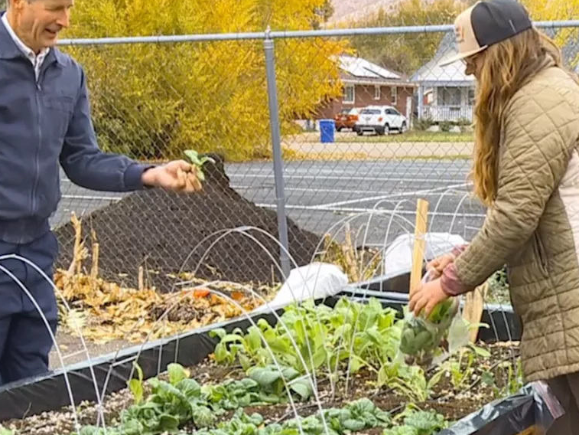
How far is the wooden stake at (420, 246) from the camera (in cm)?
324.0
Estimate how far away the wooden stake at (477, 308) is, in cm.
354.9
